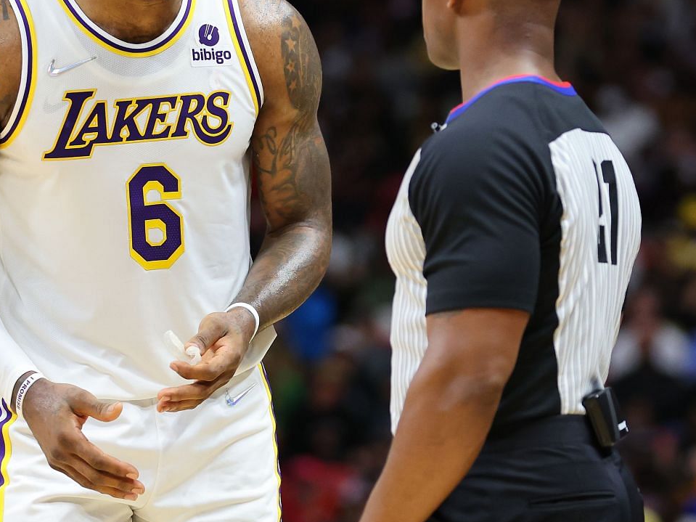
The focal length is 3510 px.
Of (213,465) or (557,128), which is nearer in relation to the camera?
(557,128)

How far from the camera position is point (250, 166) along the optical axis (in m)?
9.65

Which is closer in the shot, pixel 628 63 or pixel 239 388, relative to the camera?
pixel 239 388

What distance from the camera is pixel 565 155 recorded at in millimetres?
7442

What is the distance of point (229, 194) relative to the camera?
30.1ft

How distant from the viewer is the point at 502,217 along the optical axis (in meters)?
7.11

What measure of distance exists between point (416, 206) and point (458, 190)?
264 millimetres

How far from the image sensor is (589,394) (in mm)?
7544

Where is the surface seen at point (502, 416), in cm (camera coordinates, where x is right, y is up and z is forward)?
(33, -33, 740)

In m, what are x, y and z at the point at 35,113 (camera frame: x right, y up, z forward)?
(-0.78, 0.37, 8.77)

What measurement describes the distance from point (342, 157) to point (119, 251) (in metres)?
22.7

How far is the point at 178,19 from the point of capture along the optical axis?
9171mm

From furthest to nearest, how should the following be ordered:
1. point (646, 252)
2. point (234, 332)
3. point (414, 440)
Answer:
1. point (646, 252)
2. point (234, 332)
3. point (414, 440)

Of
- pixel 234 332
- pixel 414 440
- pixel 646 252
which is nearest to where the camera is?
pixel 414 440

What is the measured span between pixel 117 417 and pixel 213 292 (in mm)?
877

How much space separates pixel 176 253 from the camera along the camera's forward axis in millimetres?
8972

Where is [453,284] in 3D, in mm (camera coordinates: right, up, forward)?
(213, -48, 7070)

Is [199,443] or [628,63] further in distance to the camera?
[628,63]

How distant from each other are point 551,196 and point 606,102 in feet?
80.2

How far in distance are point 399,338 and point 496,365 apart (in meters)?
0.81

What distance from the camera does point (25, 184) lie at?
893 centimetres

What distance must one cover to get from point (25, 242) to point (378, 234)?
21.0 m

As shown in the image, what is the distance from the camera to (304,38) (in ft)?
31.1
